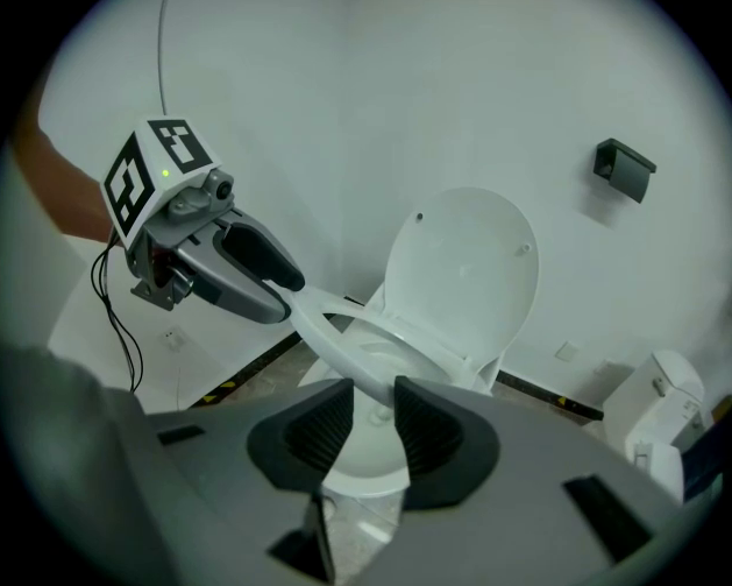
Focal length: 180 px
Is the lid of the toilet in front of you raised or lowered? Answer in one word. Raised
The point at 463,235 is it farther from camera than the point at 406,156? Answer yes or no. No.
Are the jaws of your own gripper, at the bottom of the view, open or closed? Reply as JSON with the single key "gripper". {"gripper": "open"}
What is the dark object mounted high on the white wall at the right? A toilet paper holder
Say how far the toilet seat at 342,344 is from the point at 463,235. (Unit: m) Approximately 0.370 m.
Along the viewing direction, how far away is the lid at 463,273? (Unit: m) Approximately 0.380 m.
